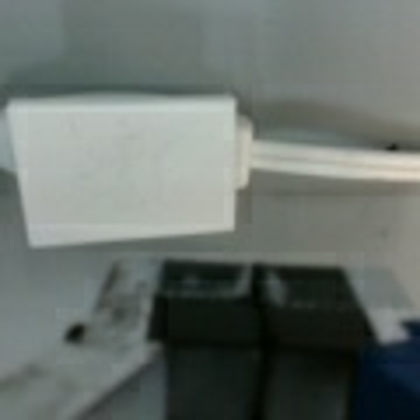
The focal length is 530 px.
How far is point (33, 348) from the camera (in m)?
0.163
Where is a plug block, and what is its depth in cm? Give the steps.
Position in the image: (127, 166)
Edges: (18, 173), (249, 159)
Apparent span = √((249 − 18)² + (173 − 159)²) = 231 px
Actual span ≈ 4.9 cm
Distance = focal length × actual span / apparent span = 530 × 4.9 / 231 = 11.2 cm
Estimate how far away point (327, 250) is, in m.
0.149
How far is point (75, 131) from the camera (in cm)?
10.3
